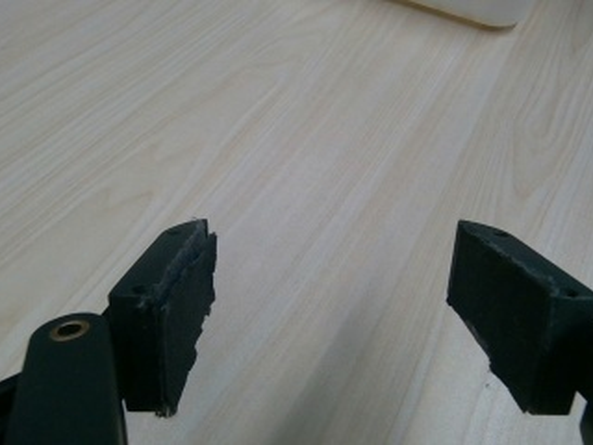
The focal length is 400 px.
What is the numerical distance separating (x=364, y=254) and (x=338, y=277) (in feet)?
0.057

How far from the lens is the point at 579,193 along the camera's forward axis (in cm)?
21.1

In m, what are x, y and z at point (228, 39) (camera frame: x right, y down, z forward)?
(-0.049, -0.133, 0.292)

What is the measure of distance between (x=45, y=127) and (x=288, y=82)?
0.150 meters

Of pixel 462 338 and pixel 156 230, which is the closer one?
pixel 462 338

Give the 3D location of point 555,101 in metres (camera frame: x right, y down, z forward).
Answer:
(0.164, -0.077, 0.254)

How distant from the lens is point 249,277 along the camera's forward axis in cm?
18.3

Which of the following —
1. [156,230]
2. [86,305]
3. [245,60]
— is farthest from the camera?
[245,60]

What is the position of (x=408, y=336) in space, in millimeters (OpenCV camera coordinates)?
(47, 48, 168)

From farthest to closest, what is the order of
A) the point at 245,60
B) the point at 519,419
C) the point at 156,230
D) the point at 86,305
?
the point at 245,60 → the point at 156,230 → the point at 86,305 → the point at 519,419

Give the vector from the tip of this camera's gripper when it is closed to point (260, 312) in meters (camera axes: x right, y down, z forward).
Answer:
(-0.025, 0.031, 0.060)

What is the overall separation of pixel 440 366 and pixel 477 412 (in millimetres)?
20

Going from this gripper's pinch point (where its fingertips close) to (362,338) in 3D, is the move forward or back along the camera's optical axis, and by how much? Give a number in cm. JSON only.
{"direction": "forward", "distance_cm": 5.4}

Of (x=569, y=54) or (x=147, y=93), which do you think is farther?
(x=569, y=54)

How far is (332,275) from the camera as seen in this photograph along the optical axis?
0.602ft

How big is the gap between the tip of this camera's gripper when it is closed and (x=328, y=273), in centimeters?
7.3

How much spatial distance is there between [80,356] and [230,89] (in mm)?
225

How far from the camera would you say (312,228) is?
198 millimetres

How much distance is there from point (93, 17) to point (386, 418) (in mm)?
338

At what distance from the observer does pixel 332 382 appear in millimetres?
157

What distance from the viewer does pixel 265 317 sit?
6.78 inches

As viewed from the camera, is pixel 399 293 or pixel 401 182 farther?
pixel 401 182

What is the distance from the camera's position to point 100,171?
0.219m

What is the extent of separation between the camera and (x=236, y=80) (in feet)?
0.869

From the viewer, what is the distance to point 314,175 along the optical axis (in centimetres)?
21.8

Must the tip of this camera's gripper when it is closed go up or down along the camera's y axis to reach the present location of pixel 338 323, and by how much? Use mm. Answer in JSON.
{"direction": "down", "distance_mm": 35}

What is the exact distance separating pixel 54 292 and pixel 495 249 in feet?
0.588
